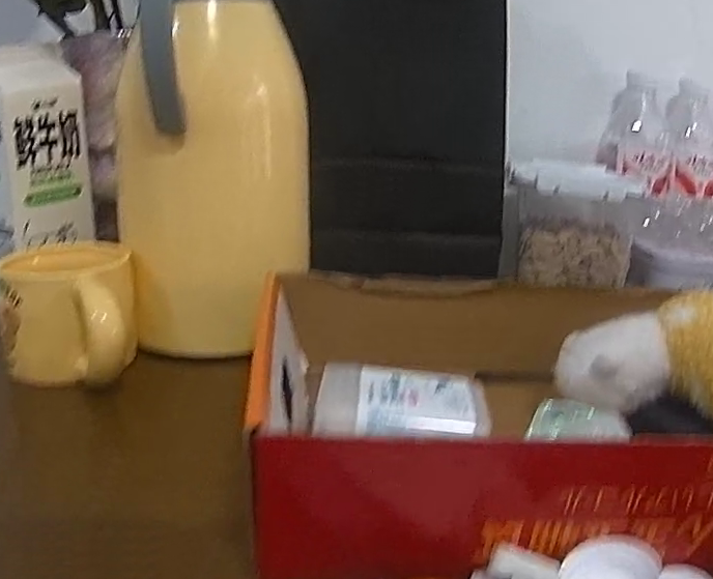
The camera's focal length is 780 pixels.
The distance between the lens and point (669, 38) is 0.739 m.
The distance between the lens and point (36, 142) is 0.564 m.
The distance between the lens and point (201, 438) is 0.418 m.
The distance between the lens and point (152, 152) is 0.498 m.
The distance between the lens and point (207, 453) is 0.399 m.
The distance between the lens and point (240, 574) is 0.299 m.
